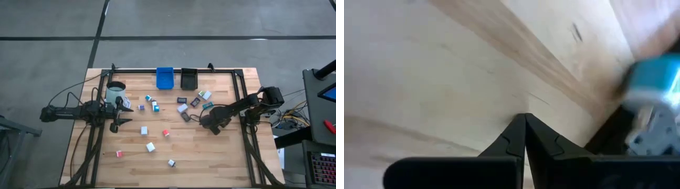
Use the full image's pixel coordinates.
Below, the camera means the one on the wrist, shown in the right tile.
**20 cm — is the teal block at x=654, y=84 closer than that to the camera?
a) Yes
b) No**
a)

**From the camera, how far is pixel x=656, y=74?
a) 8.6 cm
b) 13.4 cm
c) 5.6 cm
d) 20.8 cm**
b)

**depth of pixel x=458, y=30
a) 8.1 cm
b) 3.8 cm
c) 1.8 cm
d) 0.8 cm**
a)

